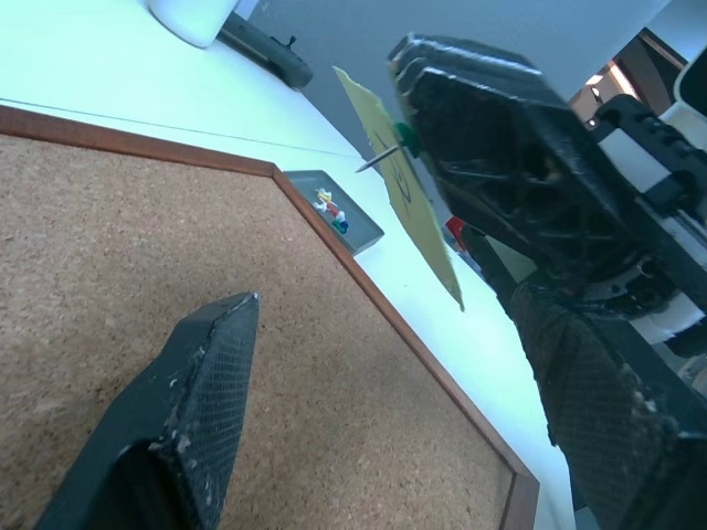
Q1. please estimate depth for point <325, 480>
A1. Point <325, 480> sits about 0.161 m away.

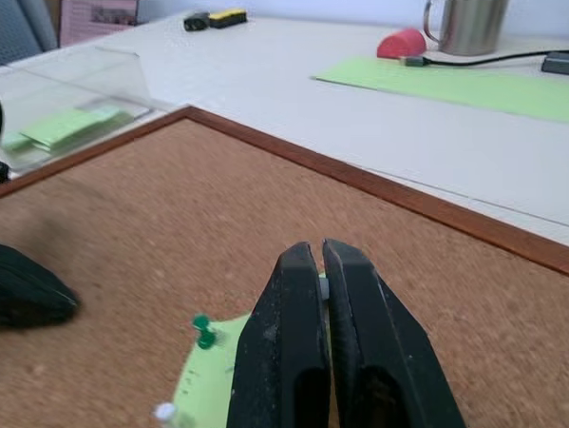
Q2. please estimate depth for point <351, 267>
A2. Point <351, 267> sits about 0.080 m away.

